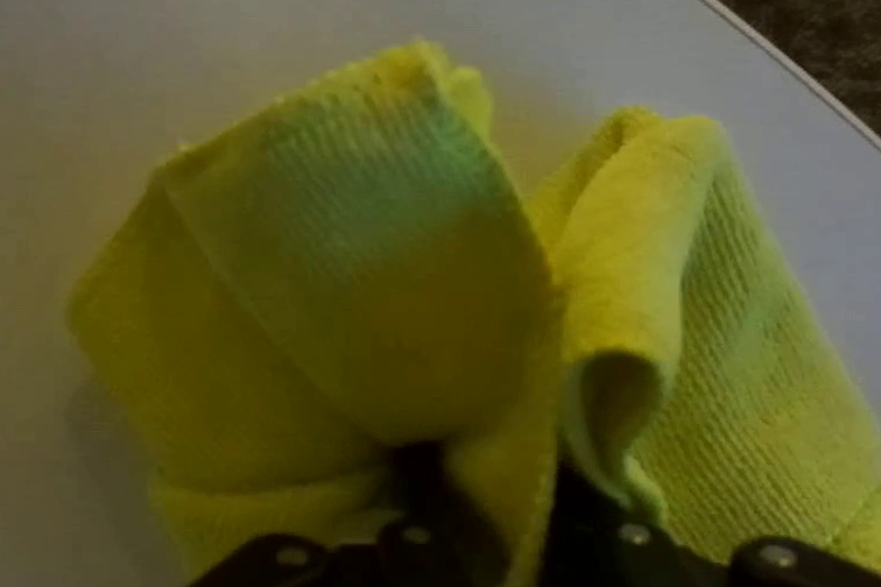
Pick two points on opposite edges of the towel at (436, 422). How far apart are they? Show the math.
Actual size ~ 13.1 cm
Opposite edges: (177, 544), (782, 260)
Apparent size = sqrt((782 - 177)**2 + (544 - 260)**2) = 668 px
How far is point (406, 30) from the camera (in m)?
0.183
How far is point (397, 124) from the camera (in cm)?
12.8
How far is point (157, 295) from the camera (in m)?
0.157
